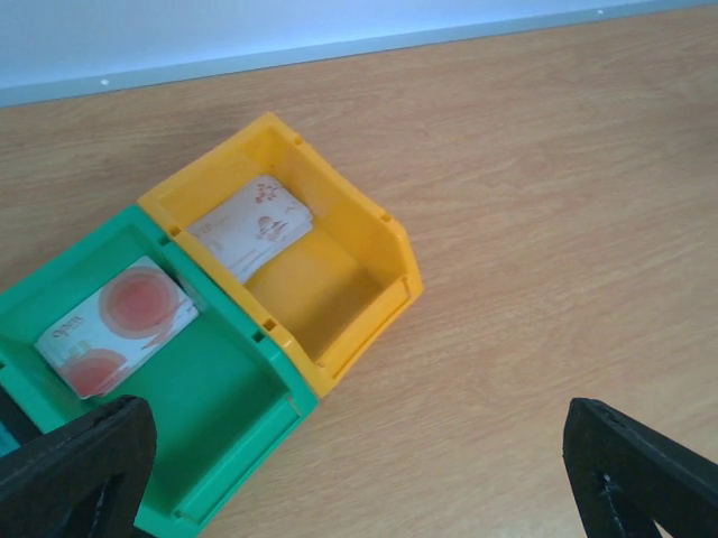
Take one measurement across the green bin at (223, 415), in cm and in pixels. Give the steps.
Physical span: about 18.3 cm
Edge pixels: (40, 269), (247, 476)
Span in the image = sqrt((247 - 40)^2 + (476 - 269)^2) = 293 px
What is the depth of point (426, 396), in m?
0.35
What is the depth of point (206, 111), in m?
0.41
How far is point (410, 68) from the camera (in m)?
0.47
